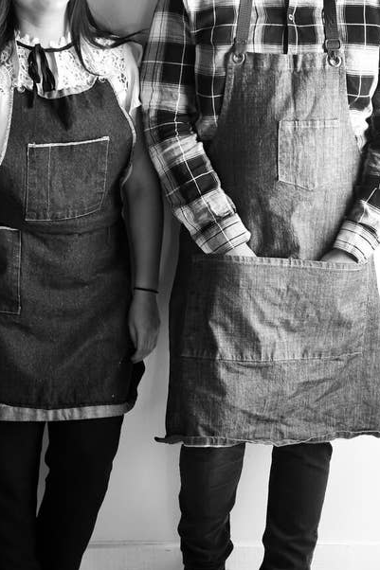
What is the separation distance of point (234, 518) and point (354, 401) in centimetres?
51

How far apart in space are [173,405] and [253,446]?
0.38 metres

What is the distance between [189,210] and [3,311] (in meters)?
0.43

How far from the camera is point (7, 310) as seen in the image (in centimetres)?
174

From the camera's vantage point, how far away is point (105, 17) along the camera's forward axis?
184cm

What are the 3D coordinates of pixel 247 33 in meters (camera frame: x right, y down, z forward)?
(0.11, -0.50, 1.66)

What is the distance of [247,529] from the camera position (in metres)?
2.17

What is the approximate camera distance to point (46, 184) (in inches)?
66.2

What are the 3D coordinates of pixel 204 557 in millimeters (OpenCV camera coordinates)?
(30, 602, 1945)

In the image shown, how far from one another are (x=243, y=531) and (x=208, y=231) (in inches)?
33.7

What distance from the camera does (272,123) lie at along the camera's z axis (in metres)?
1.67

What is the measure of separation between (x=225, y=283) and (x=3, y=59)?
637 millimetres

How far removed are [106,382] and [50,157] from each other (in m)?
0.50

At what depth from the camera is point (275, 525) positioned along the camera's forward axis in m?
1.91

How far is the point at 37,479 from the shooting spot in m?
1.92

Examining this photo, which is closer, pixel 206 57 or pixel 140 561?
pixel 206 57

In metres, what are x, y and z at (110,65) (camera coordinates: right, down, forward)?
(-0.16, -0.45, 1.73)

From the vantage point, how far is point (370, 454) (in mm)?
2168

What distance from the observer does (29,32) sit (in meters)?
1.69

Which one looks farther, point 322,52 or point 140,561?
point 140,561
